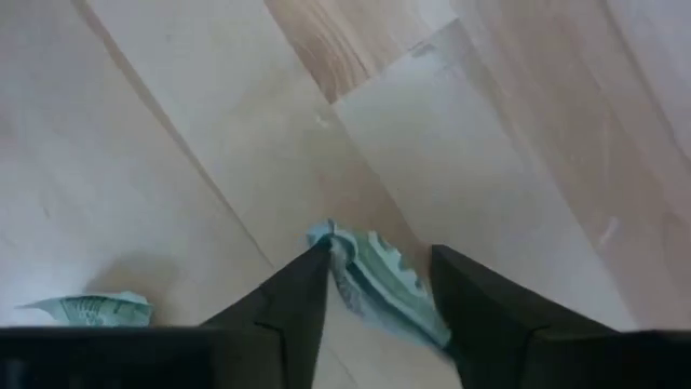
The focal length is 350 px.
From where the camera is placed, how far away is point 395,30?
0.10m

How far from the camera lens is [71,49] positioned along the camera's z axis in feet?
0.34

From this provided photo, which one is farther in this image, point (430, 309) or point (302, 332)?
point (430, 309)

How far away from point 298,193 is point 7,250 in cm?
10.1

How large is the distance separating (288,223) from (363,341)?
0.04m

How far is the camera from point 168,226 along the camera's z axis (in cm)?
11.0

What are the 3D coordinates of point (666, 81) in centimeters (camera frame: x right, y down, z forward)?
(8.8, -3.1, 9.5)

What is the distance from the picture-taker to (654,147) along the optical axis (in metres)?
0.10

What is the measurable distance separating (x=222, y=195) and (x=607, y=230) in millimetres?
116

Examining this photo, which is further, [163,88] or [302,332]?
[163,88]

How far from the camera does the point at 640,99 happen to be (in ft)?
0.32

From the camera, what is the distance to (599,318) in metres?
0.11

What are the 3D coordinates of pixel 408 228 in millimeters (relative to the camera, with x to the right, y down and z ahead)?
(19, 10, 106)

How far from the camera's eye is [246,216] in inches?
4.26

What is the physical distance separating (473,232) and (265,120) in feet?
0.23

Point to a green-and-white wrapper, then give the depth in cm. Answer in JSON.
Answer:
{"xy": [380, 283], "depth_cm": 9.8}

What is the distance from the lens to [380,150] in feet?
0.34

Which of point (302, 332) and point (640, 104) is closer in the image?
point (302, 332)
